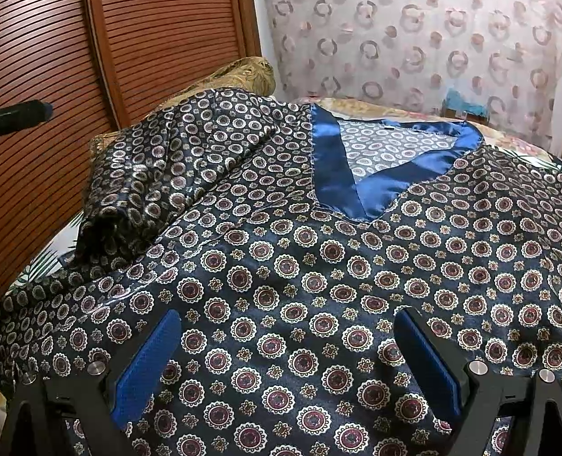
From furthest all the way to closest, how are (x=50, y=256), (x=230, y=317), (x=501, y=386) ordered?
(x=50, y=256), (x=230, y=317), (x=501, y=386)

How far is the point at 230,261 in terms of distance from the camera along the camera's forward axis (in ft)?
0.636

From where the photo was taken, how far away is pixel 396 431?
0.101 metres

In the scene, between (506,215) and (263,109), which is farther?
(263,109)

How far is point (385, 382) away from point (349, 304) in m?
0.055

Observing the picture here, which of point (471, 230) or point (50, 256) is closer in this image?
point (471, 230)

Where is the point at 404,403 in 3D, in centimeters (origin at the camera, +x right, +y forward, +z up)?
(6.2, 11.1, -8.9)

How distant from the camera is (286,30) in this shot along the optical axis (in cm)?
180.3

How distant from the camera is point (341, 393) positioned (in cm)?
12.3

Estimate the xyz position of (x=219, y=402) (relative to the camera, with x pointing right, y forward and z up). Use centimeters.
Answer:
(-3.3, 12.4, -9.2)

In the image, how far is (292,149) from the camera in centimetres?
33.0

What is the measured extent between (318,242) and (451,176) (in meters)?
0.173

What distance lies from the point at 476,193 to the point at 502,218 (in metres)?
0.042

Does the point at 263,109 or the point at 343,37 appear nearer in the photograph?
the point at 263,109

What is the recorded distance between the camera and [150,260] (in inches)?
8.53

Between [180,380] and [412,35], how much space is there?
6.891 ft

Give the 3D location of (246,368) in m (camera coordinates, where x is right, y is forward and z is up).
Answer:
(-0.019, 0.139, -0.077)

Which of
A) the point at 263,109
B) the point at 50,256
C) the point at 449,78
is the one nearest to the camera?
the point at 50,256

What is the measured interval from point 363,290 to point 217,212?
0.500 feet

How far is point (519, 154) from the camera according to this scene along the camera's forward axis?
0.831 metres

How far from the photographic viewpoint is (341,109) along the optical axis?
4.121 feet

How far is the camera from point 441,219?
0.689 feet

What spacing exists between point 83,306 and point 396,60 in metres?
2.094
